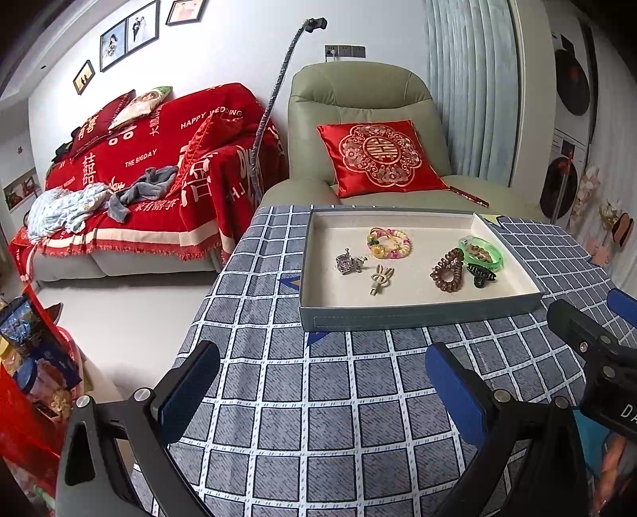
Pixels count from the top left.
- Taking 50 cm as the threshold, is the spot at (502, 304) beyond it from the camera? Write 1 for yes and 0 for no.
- 0
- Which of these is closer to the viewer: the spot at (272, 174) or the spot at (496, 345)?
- the spot at (496, 345)
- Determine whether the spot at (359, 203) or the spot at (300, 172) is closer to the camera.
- the spot at (359, 203)
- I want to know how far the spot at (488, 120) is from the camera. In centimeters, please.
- 74.2 cm
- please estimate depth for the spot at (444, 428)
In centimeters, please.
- 14.7 cm
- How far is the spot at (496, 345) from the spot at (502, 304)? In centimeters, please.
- 4.5 cm
